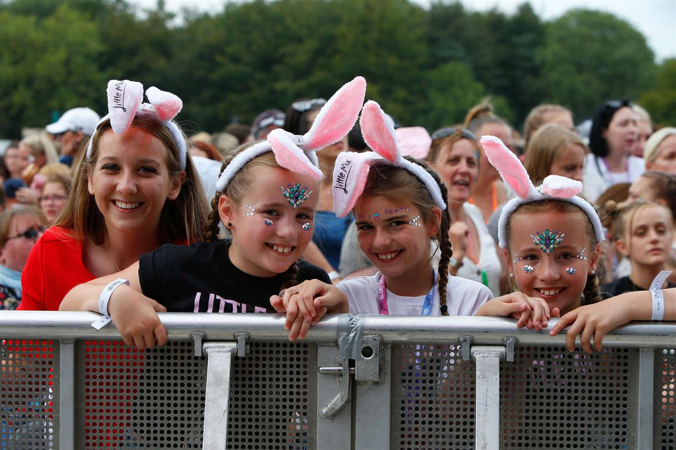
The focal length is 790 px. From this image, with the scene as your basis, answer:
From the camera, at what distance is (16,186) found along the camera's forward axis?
27.1 feet

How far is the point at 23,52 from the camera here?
58.7 metres

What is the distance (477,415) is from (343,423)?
37cm

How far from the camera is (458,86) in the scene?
2552 inches

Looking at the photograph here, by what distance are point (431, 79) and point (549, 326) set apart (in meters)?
63.8

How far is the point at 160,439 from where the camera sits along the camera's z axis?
226 cm

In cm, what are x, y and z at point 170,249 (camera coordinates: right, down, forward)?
(-61, 9, 288)

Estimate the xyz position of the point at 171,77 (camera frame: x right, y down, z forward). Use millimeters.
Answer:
(-13271, -11743, 62938)

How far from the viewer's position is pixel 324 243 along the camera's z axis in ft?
15.8

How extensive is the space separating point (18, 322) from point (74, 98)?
190ft

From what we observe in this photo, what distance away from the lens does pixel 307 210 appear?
284 cm

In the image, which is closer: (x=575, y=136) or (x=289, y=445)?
(x=289, y=445)

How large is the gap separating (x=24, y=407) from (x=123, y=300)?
40 centimetres

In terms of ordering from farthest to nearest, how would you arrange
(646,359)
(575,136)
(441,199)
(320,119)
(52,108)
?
(52,108), (575,136), (441,199), (320,119), (646,359)

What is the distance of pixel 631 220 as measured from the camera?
16.4ft

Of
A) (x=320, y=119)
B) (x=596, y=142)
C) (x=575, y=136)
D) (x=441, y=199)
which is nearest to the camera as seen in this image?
(x=320, y=119)

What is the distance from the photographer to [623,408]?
2170 millimetres

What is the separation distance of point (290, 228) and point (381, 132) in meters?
0.52

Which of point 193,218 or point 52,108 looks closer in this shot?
point 193,218

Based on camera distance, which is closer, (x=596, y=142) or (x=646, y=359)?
(x=646, y=359)

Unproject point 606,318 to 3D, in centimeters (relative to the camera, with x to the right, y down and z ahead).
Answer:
(73, 26, 215)

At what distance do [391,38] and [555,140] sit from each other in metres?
60.0

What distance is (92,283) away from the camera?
270cm
